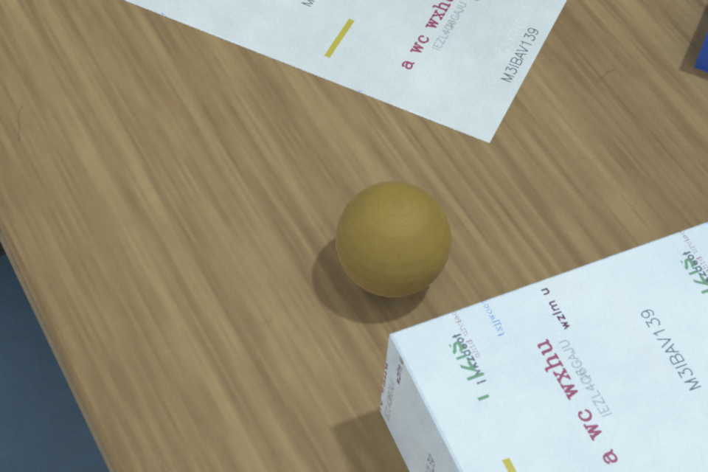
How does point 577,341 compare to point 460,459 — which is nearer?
point 460,459

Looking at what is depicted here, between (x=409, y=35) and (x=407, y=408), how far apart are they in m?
0.202

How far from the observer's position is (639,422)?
40.3cm

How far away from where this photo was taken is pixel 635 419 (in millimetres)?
403

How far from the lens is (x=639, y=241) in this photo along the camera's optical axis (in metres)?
0.509

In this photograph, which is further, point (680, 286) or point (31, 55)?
point (31, 55)

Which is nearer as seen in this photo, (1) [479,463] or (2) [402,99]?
(1) [479,463]

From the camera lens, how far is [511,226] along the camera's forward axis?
0.511 meters

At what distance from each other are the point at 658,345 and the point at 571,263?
0.088m

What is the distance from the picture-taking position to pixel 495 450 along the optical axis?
39.5 cm

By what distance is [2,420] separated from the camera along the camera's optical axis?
3.810ft

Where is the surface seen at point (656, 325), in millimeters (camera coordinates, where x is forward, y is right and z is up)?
(423, 98, -29)

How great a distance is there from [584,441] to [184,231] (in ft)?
0.601

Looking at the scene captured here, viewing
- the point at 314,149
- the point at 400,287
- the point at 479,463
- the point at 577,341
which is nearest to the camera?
the point at 479,463

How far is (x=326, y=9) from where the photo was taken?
1.881 ft

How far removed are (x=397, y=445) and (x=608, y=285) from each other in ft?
0.302

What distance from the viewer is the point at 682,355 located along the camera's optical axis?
1.369 feet

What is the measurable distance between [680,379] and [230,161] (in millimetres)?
204

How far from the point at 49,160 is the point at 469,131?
0.171 metres

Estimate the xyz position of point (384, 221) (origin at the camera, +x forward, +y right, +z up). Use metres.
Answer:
(0.458, 0.011, 0.005)

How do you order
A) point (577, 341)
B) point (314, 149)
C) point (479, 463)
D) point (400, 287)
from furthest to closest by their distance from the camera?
point (314, 149), point (400, 287), point (577, 341), point (479, 463)

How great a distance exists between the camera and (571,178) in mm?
526

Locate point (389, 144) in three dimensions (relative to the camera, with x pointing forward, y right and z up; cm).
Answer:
(53.2, 1.5, 3.7)
